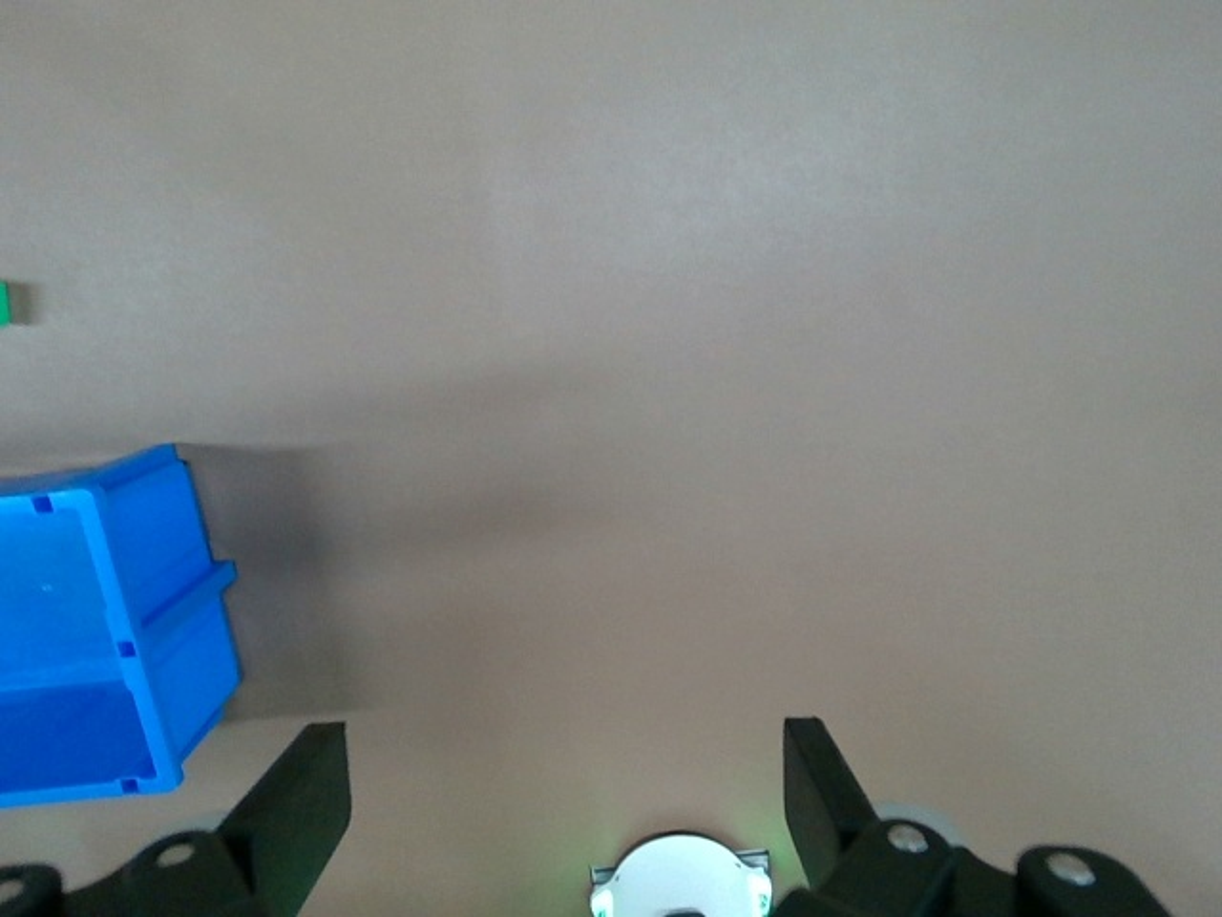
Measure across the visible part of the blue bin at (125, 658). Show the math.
Physical size ≈ 26.6 cm
Edge pixels: (120, 461), (120, 793)
Size in the image = 793 - 461 = 332 px
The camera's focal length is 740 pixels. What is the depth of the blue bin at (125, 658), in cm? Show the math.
Distance from the camera = focal length × physical size / size in the image = 740 × 26.6 / 332 = 59.3 cm
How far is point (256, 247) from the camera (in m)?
0.615
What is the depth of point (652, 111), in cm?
58.6
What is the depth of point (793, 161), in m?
0.596
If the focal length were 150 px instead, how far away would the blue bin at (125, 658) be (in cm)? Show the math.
Distance from the camera = focal length × physical size / size in the image = 150 × 26.6 / 332 = 12.0 cm
